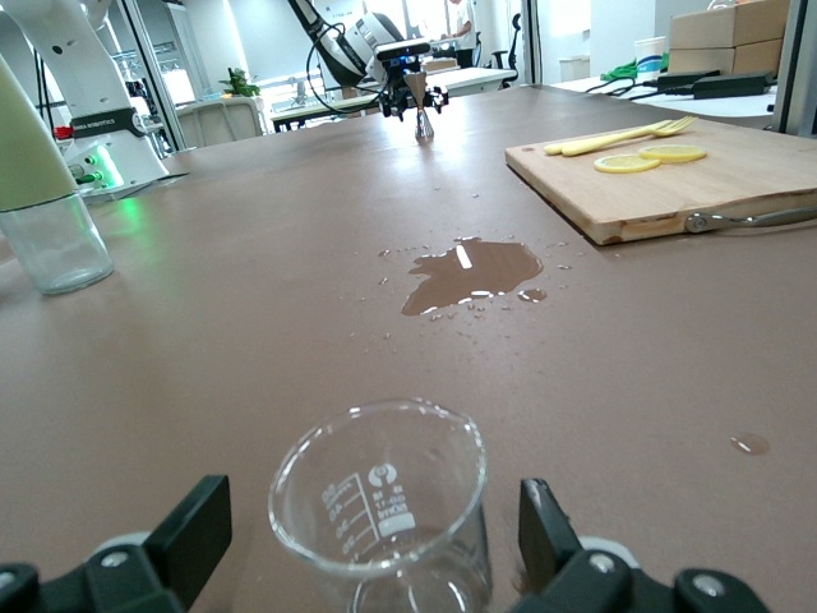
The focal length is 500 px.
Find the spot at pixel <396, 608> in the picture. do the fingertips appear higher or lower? higher
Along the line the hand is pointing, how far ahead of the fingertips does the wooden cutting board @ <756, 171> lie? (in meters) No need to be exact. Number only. 0.24
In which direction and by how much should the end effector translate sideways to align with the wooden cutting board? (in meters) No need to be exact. 0.29 to the right
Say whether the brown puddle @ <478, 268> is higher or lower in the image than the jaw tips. higher
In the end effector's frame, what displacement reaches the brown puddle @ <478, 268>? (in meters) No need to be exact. 0.06 to the right, 0.07 up and 0.20 forward
